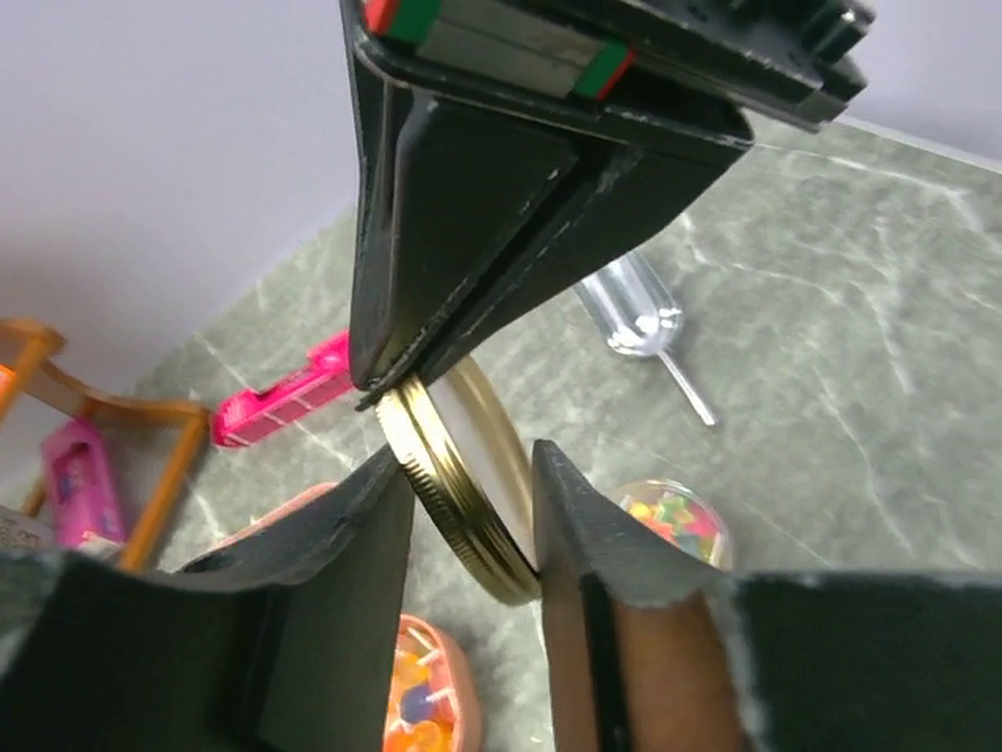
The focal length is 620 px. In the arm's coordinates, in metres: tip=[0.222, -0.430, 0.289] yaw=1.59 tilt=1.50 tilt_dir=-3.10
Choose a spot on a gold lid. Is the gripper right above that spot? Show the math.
Gold lid: pixel (450, 431)
Where the gripper would land: (474, 452)
Gap right in the image ≈ 0.002 m
Gap up in the image ≈ -0.005 m, ignoring height (the point only appears above the landing spot because of the viewpoint)
Image right, in the arm's axes = (cos(yaw), sin(yaw)) = (cos(1.59), sin(1.59)) = (-0.019, 1.000)
Image up, in the arm's axes = (-sin(yaw), cos(yaw)) = (-1.000, -0.019)
Move = gap right × image right + gap up × image up = 0.002 × (-0.019, 1.000) + (-0.005) × (-1.000, -0.019) = (0.005, 0.002) m
Target = tip + move = (0.222, -0.430) + (0.005, 0.002) = (0.227, -0.428) m
Length of the move = √(0.005² + 0.002²) = 0.005 m
Lined up (within 0.02 m)? 0.005 < 0.02, so yes
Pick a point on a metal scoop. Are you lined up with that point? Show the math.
Metal scoop: pixel (631, 306)
Where the gripper would land: (474, 452)
Gap right in the image ≈ 0.029 m
Gap up in the image ≈ 0.262 m
Image right, in the arm's axes = (cos(yaw), sin(yaw)) = (cos(1.59), sin(1.59)) = (-0.019, 1.000)
Image up, in the arm's axes = (-sin(yaw), cos(yaw)) = (-1.000, -0.019)
Move = gap right × image right + gap up × image up = 0.029 × (-0.019, 1.000) + 0.262 × (-1.000, -0.019) = (-0.263, 0.024) m
Target = tip + move = (0.222, -0.430) + (-0.263, 0.024) = (-0.041, -0.406) m
Length of the move = √((-0.263)² + 0.024²) = 0.264 m
Lined up (within 0.02 m)? 0.264 ≥ 0.02, so no
